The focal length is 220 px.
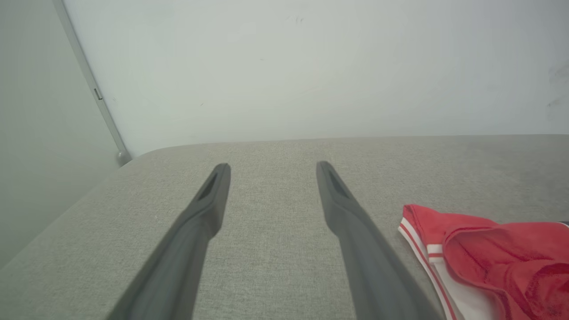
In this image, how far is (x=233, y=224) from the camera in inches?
10.88

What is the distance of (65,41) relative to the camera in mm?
606

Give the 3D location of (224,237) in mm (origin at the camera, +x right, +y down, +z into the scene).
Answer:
(-71, 102, 260)

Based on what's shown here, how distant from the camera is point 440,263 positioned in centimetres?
19.7

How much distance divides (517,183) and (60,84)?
3.458ft

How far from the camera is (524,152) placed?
0.38 meters

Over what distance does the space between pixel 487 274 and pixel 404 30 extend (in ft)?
1.91

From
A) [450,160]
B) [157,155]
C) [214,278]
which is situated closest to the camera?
[214,278]

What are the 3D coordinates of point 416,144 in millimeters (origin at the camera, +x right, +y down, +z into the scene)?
(266, -15, 433)

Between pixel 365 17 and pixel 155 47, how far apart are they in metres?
0.60

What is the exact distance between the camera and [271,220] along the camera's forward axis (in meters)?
0.28

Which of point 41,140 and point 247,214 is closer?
point 247,214

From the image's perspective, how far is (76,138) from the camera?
64.2 centimetres

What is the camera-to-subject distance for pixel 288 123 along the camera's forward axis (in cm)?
70.6

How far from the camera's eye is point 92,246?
266 millimetres

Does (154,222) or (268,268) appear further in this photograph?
(154,222)

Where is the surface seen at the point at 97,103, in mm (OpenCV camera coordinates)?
(-630, -164, 713)

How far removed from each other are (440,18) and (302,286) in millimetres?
680

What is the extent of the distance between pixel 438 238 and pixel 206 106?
684mm

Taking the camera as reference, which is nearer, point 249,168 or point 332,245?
point 332,245

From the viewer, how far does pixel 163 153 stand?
51.4 cm

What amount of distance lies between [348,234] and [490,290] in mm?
167

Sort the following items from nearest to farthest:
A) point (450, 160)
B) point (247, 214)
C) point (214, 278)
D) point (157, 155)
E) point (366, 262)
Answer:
point (366, 262) < point (214, 278) < point (247, 214) < point (450, 160) < point (157, 155)
